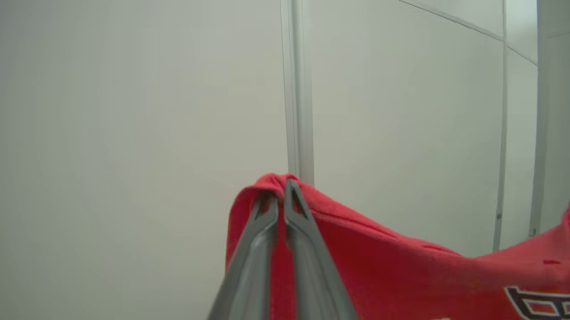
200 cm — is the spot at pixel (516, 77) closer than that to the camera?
Yes

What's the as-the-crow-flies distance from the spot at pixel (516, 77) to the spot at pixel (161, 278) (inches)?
It comes to 51.1 in.

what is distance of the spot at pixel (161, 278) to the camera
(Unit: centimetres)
36.5 cm.

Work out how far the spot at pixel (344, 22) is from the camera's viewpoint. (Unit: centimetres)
Its depth is about 50.8 cm.

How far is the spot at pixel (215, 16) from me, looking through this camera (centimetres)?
38.6 cm from the camera.

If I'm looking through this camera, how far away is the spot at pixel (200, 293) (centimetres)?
About 39.6 cm from the camera.

